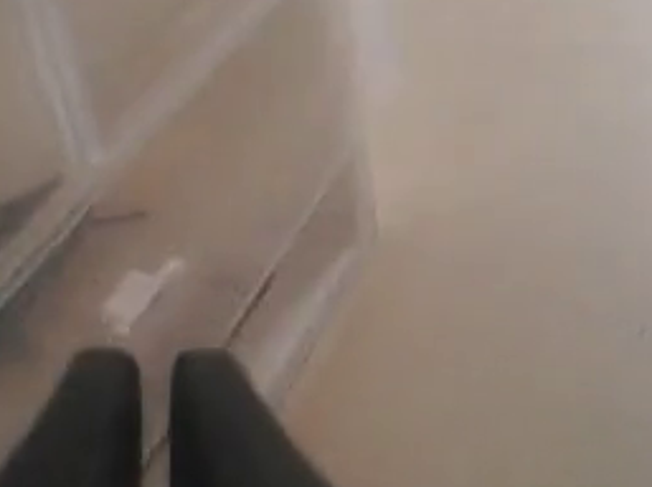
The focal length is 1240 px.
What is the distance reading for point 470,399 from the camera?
382 millimetres

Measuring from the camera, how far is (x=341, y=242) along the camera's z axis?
1.456ft

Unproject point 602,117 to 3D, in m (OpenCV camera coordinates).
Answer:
(0.103, -0.048, 0.486)

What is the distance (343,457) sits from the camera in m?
0.372

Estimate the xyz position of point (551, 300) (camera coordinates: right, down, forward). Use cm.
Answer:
(7.0, 1.7, 41.0)

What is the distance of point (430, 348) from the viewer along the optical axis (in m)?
0.402

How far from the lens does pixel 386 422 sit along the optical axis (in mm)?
380

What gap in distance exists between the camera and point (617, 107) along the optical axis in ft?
1.610

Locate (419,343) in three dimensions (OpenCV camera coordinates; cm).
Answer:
(2.9, 3.1, 40.4)

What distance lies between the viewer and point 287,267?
0.417 meters

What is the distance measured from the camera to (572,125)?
48.7cm

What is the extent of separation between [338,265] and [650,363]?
0.109 metres

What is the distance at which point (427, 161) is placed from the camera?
483 millimetres
